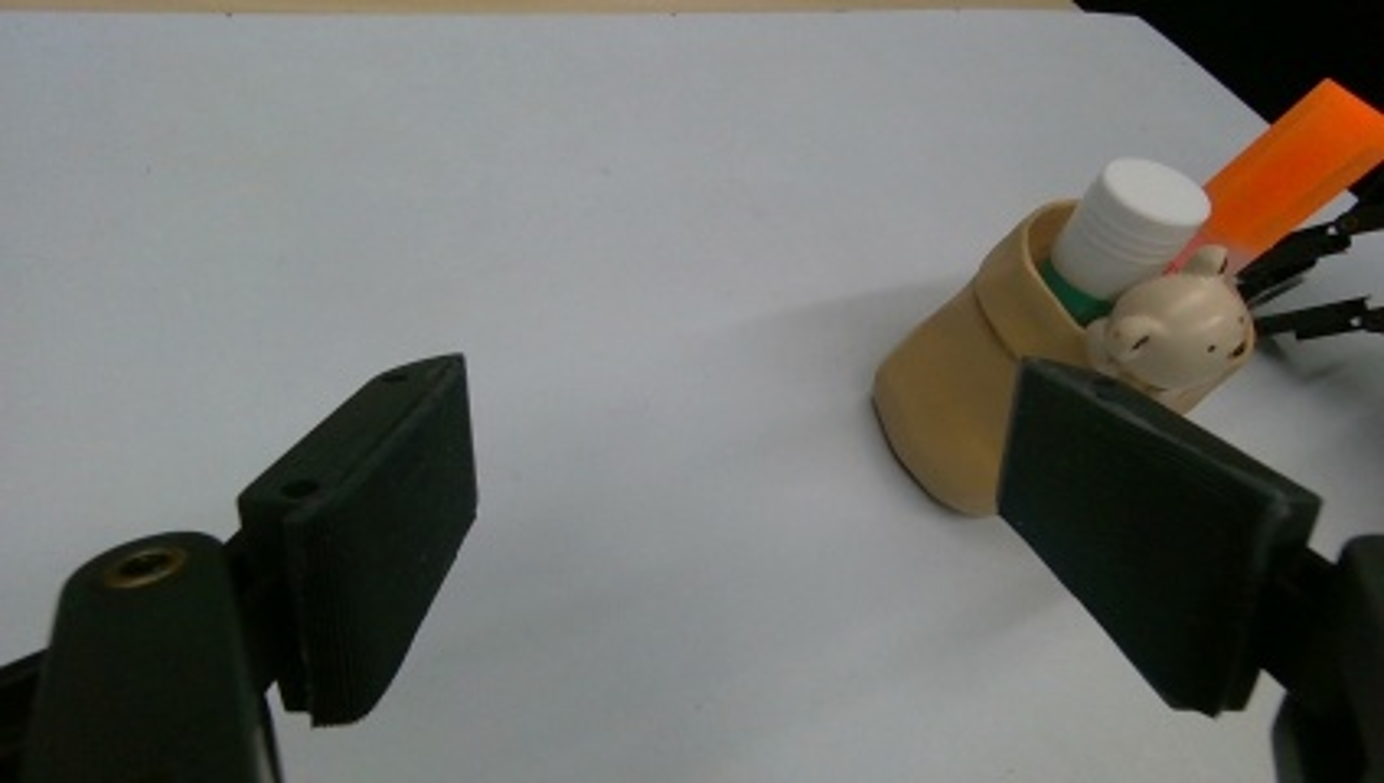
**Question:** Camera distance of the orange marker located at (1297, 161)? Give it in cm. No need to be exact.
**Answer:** 18 centimetres

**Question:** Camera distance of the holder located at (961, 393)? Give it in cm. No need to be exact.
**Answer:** 21 centimetres

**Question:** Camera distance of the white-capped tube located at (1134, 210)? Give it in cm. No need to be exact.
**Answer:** 16 centimetres

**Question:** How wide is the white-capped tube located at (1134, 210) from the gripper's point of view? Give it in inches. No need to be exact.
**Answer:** 1 inch

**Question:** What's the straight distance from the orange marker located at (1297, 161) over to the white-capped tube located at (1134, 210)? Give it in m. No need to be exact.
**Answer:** 0.06 metres

